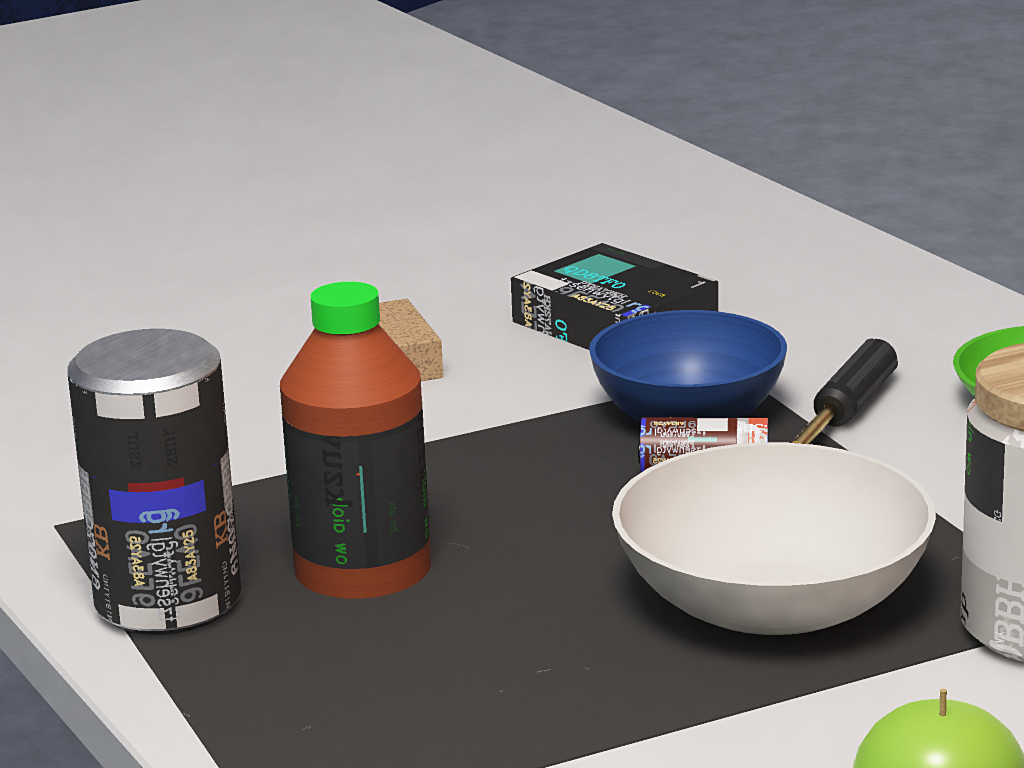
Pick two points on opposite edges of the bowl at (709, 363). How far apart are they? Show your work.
True size ≈ 9.5 cm
Opposite edges: (594, 369), (784, 360)
Apparent size = sqrt((784 - 594)^2 + (369 - 360)^2) = 190 px
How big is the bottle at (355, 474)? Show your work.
True size ≈ 14.2 cm
Opposite edges: (343, 282), (364, 597)
Apparent size = sqrt((364 - 343)^2 + (597 - 282)^2) = 316 px
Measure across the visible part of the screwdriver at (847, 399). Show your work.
True size ≈ 2.1 cm
Opposite edges: (828, 382), (858, 409)
Apparent size = sqrt((858 - 828)^2 + (409 - 382)^2) = 40 px
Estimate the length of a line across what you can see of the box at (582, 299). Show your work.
True size ≈ 9.9 cm
Opposite edges: (512, 321), (682, 269)
Apparent size = sqrt((682 - 512)^2 + (321 - 269)^2) = 178 px
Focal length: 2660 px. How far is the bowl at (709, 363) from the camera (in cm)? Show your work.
Depth = focal length * true size / apparent size = 2660 * 9.5 / 190 = 133.0 cm
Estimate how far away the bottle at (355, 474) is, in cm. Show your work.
Depth = focal length * true size / apparent size = 2660 * 14.2 / 316 = 119.5 cm
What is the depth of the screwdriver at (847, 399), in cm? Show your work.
Depth = focal length * true size / apparent size = 2660 * 2.1 / 40 = 139.7 cm
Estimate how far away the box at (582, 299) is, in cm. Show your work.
Depth = focal length * true size / apparent size = 2660 * 9.9 / 178 = 147.9 cm
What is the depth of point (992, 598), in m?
1.111
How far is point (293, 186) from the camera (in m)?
1.718
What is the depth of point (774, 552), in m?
1.210
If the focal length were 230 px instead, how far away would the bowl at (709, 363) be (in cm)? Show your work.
Depth = focal length * true size / apparent size = 230 * 9.5 / 190 = 11.5 cm
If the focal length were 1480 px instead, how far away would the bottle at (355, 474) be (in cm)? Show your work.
Depth = focal length * true size / apparent size = 1480 * 14.2 / 316 = 66.5 cm
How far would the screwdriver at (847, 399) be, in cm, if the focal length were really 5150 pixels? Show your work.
Depth = focal length * true size / apparent size = 5150 * 2.1 / 40 = 270.4 cm
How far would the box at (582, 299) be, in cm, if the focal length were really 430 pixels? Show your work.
Depth = focal length * true size / apparent size = 430 * 9.9 / 178 = 23.9 cm
